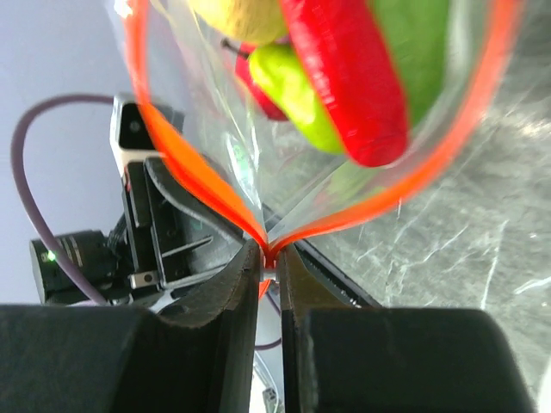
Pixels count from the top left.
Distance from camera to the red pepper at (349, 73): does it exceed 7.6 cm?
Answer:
yes
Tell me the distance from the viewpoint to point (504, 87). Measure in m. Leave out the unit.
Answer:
0.180
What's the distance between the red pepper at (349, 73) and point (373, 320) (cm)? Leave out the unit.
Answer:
9.1
